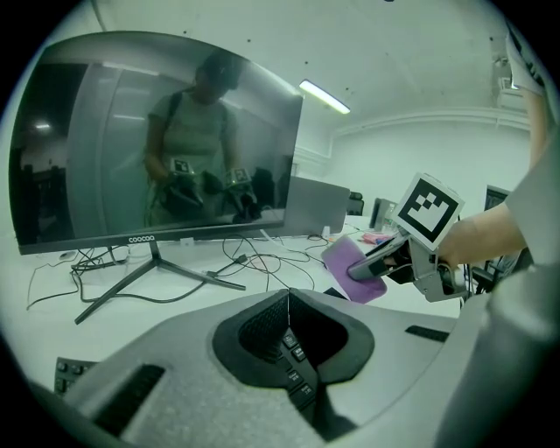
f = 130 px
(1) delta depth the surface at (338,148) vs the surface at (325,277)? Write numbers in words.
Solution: Three hundred eight centimetres
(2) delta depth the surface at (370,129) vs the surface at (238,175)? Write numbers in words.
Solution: Two hundred twenty-seven centimetres
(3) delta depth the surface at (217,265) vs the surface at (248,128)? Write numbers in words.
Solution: Eight centimetres
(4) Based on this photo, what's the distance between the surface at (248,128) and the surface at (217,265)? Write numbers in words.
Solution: Thirty-two centimetres
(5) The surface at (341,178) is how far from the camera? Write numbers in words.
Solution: Three hundred thirty-nine centimetres
